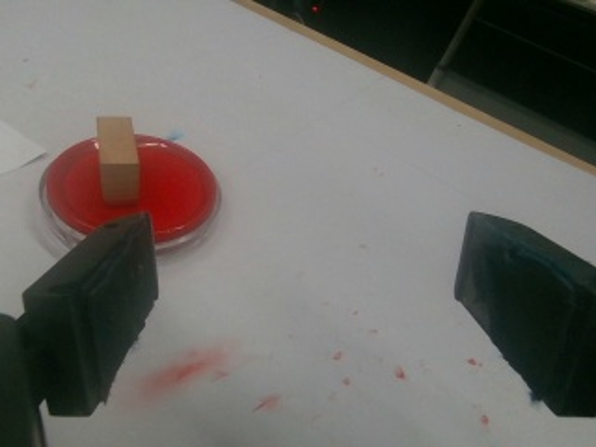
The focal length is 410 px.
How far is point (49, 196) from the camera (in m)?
0.168
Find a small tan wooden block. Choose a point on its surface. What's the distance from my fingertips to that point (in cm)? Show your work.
Where the fingertips would meet: pixel (306, 246), depth ≈ 11.2 cm
Small tan wooden block: pixel (120, 172), depth ≈ 16.2 cm
Forward = object depth - fingertip depth = 16.2 - 11.2 = 5.0 cm
Right of the fingertips ≈ -7.1 cm
Down from the fingertips ≈ -2.7 cm
Total distance = sqrt(forward^2 + right^2 + down^2) = sqrt(5.0^2 + (-7.1)^2 + (-2.7)^2) = 9.1 cm
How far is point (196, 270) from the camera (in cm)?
17.8
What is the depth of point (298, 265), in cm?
19.7
